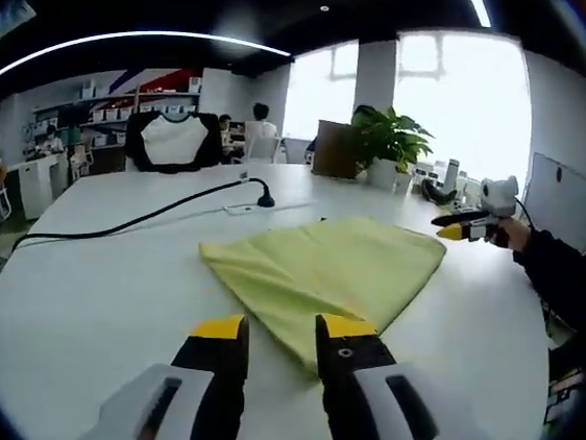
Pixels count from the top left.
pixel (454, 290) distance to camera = 23.4 cm
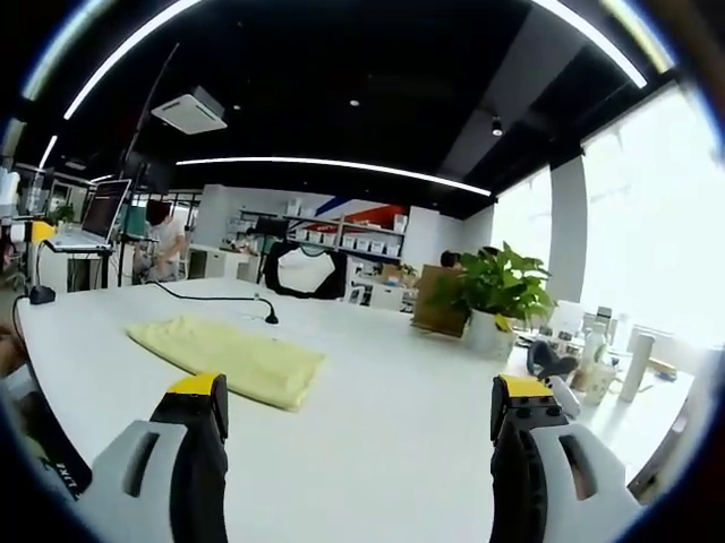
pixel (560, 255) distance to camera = 193.0 cm
